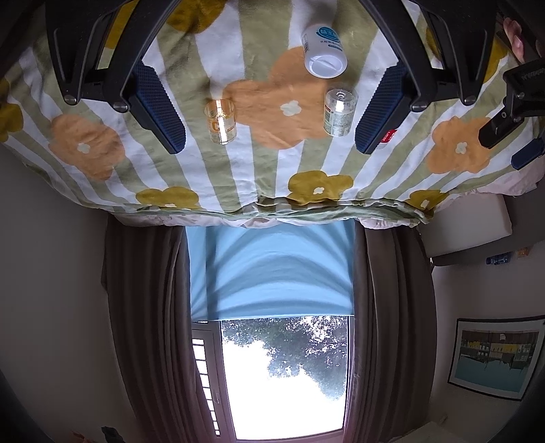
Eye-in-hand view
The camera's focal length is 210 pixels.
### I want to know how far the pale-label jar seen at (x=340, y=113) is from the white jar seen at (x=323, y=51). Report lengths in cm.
15.0 cm.

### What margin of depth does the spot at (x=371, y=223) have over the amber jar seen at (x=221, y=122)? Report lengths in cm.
59.2 cm.

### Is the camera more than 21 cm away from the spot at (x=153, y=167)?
Yep.

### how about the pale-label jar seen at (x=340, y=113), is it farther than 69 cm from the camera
Nope.

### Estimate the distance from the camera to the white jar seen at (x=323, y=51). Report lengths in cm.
20.6 cm.

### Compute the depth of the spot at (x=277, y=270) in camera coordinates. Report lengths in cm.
125.1 cm.

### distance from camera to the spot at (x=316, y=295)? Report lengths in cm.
120.5 cm.

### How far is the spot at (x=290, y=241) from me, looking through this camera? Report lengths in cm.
129.8 cm.

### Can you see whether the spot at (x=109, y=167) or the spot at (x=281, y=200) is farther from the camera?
The spot at (x=281, y=200).

